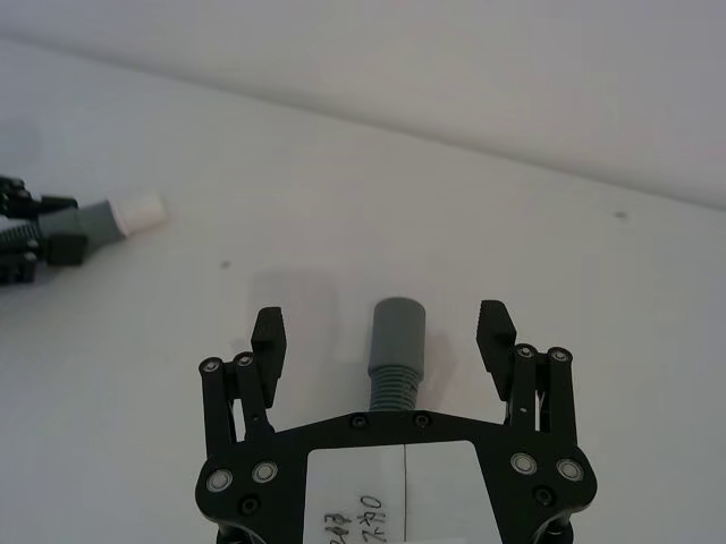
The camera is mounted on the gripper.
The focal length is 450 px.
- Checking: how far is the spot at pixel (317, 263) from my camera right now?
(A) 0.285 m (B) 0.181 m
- A
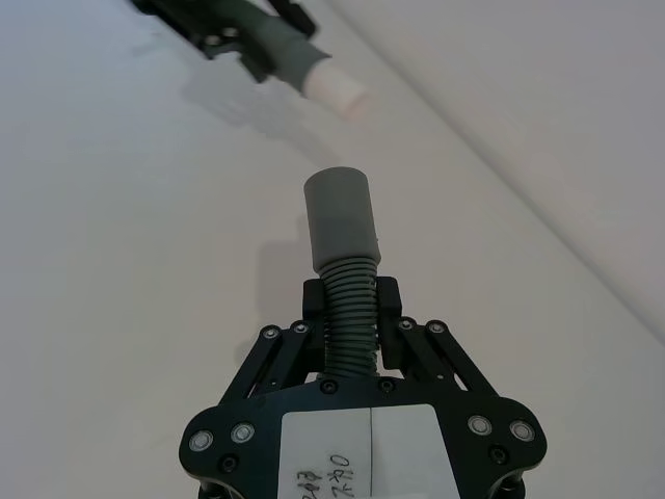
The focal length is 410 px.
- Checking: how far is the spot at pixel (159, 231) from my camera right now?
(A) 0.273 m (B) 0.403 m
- A
